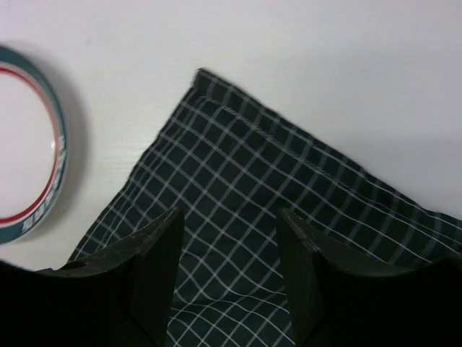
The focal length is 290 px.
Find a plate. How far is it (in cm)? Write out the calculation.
Pixel: (32, 129)
Edges: (33, 66), (33, 228)
Apparent size = 228 - 66 = 162 px
Real size: about 15.2 cm
Distance from the camera = focal length * real size / apparent size = 290 * 15.2 / 162 = 27.2 cm
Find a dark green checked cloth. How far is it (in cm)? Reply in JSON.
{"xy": [227, 160], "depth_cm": 24.2}
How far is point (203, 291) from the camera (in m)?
0.250
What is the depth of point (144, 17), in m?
0.262
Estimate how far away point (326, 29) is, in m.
0.233
